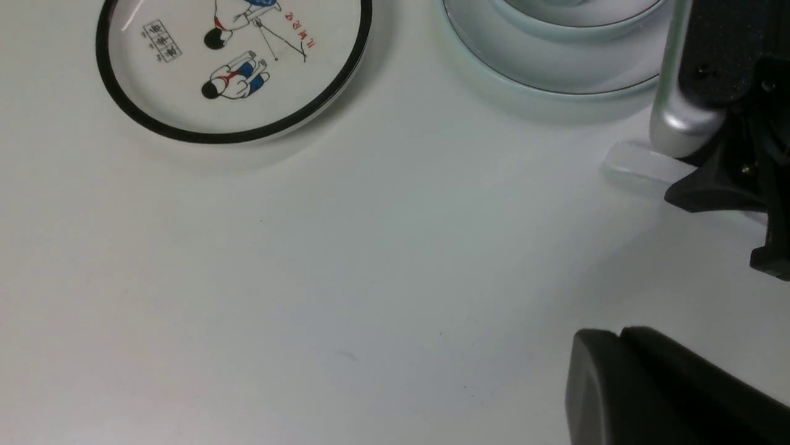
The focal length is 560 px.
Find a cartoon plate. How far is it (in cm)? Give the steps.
Position in the image: (223, 70)
Endpoints: (100, 72), (354, 72)
Span in the image = 354 - 100 = 254 px
Real span: about 16.8 cm
Distance = focal length * real span / span in the image = 560 * 16.8 / 254 = 37.0 cm
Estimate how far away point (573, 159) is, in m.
0.353
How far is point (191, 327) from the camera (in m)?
0.335
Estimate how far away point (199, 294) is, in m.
0.341
